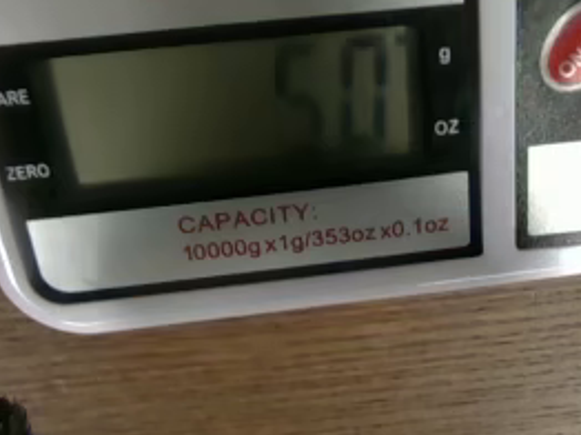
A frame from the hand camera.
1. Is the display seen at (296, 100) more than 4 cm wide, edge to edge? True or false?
false
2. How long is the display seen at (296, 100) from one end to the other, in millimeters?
around 49 mm
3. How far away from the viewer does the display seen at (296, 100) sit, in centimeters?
around 10.1 cm
